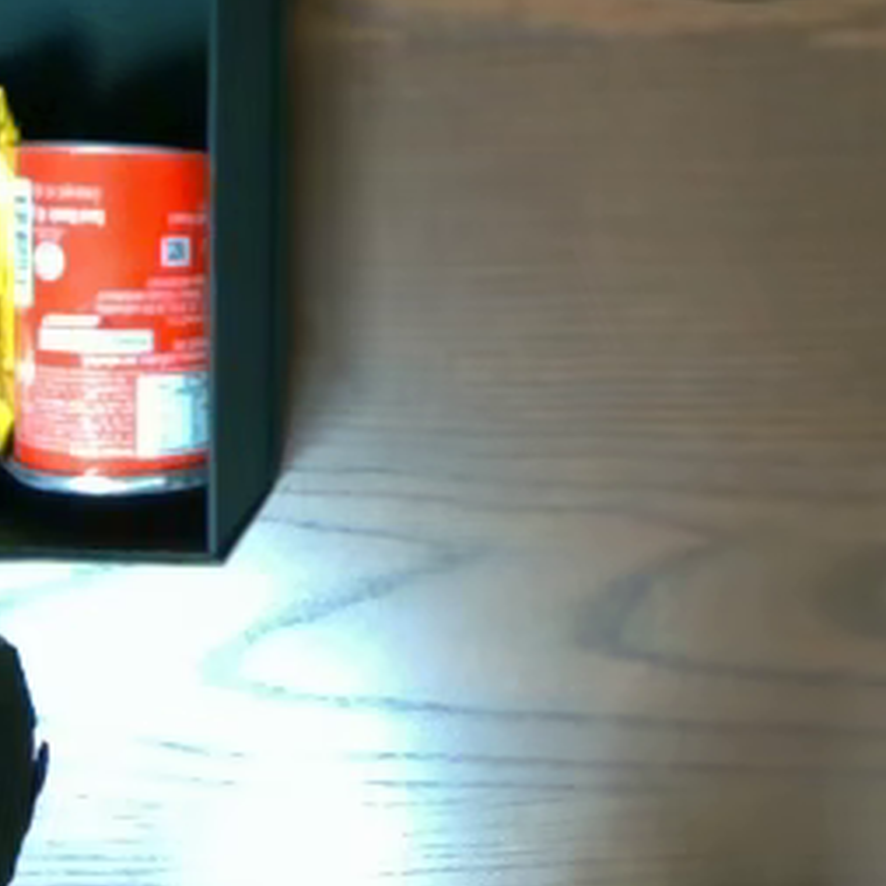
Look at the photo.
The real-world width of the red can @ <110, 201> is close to 5.1 cm.
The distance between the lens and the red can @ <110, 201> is 32.7 cm.
